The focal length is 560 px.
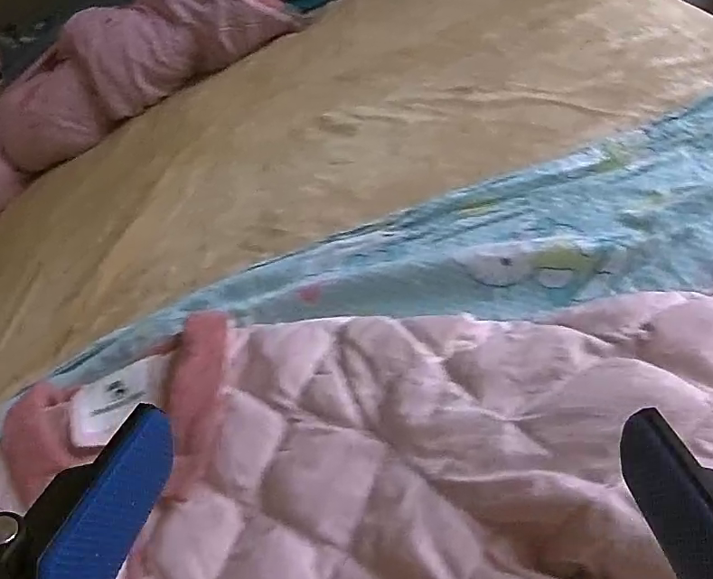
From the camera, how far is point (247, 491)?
324mm

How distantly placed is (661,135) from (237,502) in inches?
17.51

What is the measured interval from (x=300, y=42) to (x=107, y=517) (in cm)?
111.6

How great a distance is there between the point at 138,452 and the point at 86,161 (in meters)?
1.228

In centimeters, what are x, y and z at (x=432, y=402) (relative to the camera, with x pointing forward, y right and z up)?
(30.2, 4.1, -6.3)

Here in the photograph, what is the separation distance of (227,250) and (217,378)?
8.74 inches

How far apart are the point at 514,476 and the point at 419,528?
0.053 m

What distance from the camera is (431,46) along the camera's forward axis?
0.765 meters

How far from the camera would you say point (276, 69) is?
0.981m

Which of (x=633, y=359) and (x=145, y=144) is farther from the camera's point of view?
(x=145, y=144)

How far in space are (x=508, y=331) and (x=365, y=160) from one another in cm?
33.1

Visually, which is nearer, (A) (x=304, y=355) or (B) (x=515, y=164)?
(A) (x=304, y=355)

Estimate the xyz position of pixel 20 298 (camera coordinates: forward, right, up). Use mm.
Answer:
(771, -538, -21)

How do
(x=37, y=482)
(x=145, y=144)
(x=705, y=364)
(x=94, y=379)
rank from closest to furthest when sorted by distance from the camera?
1. (x=705, y=364)
2. (x=37, y=482)
3. (x=94, y=379)
4. (x=145, y=144)

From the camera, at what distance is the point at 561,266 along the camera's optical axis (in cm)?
37.0

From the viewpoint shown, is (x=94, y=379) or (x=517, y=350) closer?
(x=517, y=350)

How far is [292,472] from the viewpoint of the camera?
0.316 meters

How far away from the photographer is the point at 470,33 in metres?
0.745

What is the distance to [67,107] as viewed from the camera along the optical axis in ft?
3.742

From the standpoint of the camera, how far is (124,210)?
0.808m

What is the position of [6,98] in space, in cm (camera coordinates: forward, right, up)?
(118.5, -93.0, 48.3)

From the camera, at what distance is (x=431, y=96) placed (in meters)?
0.647

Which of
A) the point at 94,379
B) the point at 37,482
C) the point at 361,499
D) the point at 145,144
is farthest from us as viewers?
the point at 145,144
